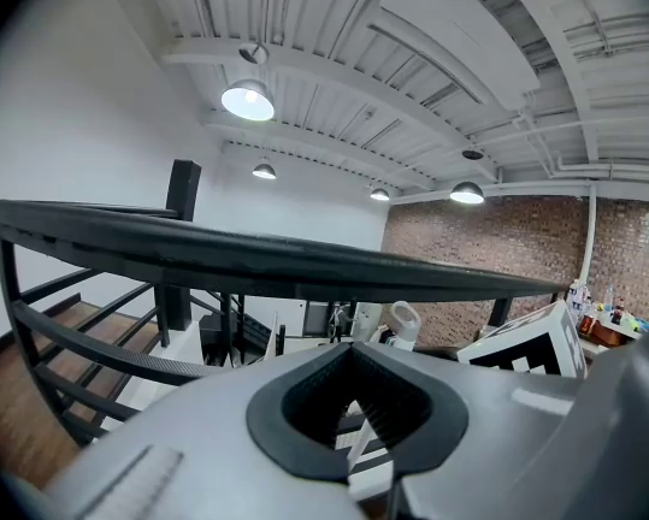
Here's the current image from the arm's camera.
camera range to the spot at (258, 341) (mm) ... 4465
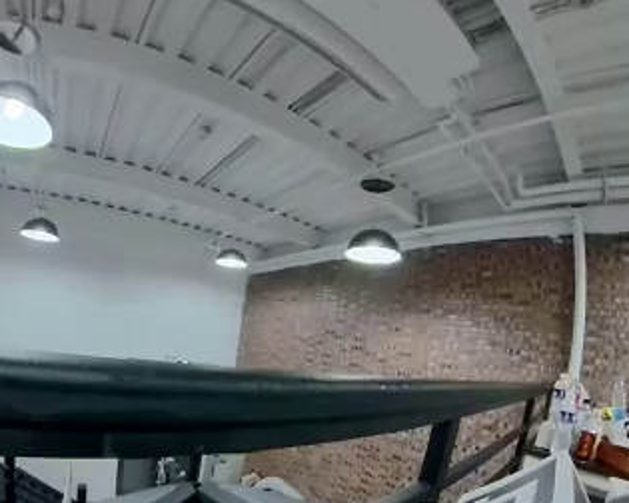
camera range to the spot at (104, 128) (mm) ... 2745
